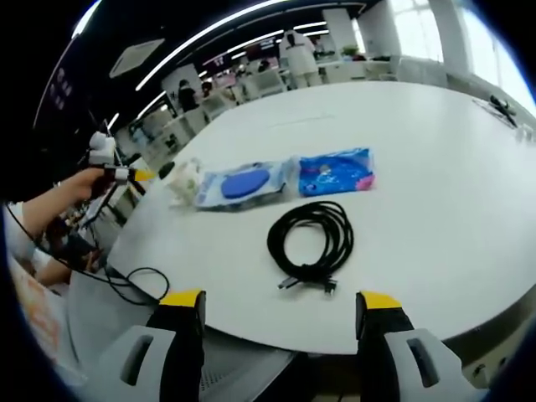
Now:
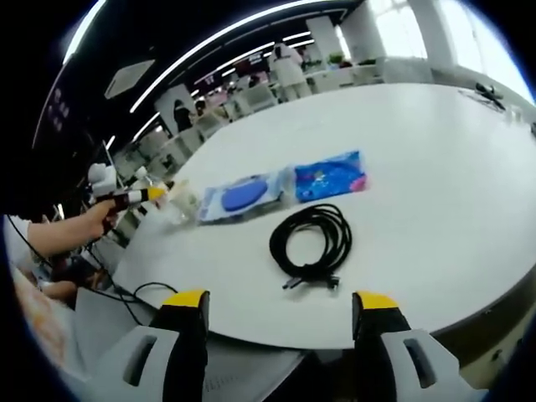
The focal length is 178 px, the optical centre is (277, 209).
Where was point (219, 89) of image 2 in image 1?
[228, 71]
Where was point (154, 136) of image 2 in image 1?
[159, 114]
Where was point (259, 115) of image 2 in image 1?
[265, 101]
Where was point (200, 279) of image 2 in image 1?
[194, 268]
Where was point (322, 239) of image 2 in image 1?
[322, 238]
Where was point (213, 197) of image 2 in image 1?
[213, 182]
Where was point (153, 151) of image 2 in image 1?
[157, 129]
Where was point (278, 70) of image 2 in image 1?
[290, 58]
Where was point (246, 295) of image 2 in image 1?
[240, 289]
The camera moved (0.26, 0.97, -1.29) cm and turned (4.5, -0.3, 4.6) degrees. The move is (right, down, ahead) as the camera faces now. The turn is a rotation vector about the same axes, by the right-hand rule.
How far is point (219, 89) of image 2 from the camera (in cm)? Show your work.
Match in image 1: (228, 71)
Lens distortion: too large to triangulate
Depth by eye ≈ 279.4 cm
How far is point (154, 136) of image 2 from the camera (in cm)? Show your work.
Match in image 1: (159, 114)
Lens distortion: too large to triangulate
Depth by eye ≈ 374.2 cm
